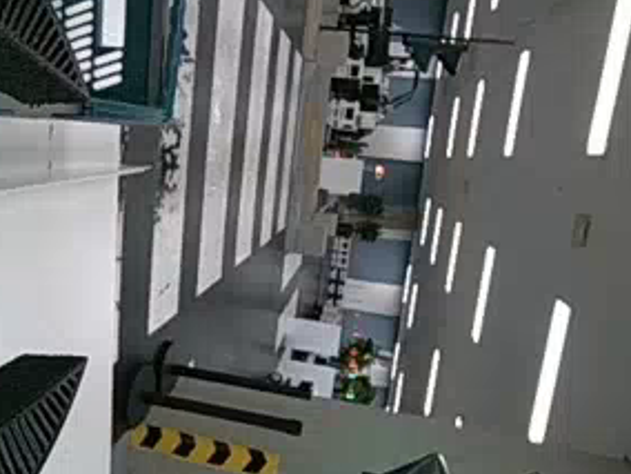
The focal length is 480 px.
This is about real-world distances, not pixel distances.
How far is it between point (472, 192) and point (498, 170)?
4.694ft

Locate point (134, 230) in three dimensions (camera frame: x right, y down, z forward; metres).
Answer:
(-0.867, -0.031, 2.223)

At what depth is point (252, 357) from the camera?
555.7 centimetres

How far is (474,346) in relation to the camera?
6.518 metres

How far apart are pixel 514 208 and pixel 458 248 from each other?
2751 mm

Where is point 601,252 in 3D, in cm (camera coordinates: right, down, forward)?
(196.8, 10.7, 358.1)

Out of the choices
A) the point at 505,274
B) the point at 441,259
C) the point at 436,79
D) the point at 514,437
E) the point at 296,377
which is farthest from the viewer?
the point at 436,79

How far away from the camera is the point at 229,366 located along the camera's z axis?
4.536 m

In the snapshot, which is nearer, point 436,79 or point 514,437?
point 514,437

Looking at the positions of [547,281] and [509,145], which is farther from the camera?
[509,145]

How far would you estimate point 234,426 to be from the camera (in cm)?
264.7

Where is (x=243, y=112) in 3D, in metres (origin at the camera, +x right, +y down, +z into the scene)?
(-0.586, -1.001, 3.818)

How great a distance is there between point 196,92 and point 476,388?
5.075 metres

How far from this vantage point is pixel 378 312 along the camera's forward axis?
51.334 ft

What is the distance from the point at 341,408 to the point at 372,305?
12.770 meters

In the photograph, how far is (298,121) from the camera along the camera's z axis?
253.69 inches

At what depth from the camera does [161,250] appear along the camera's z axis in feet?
8.426

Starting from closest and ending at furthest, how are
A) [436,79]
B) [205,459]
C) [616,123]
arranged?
[205,459], [616,123], [436,79]

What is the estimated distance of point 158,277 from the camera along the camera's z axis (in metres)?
2.595

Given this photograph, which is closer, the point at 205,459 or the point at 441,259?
the point at 205,459

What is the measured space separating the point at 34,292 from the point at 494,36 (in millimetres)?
8545

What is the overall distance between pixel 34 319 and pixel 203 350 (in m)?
3.281

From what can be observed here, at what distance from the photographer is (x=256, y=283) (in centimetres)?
518.1
